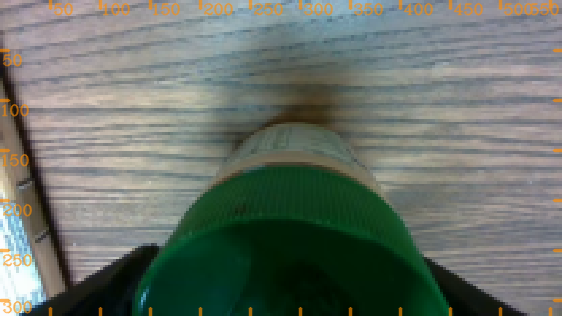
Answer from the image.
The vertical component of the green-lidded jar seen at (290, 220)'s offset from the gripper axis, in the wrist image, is 37 mm up.
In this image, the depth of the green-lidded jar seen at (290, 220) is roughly 55 mm.
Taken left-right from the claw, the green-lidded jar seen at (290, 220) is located 3 mm right.
